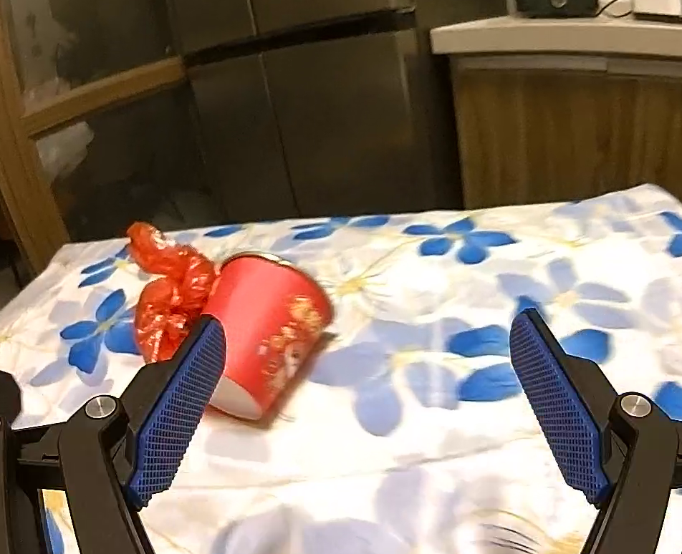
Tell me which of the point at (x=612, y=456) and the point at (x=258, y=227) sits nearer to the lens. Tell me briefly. I'd say the point at (x=612, y=456).
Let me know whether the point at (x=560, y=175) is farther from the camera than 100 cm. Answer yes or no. No.
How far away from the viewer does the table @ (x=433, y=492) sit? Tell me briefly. Its depth is about 18.1 cm.
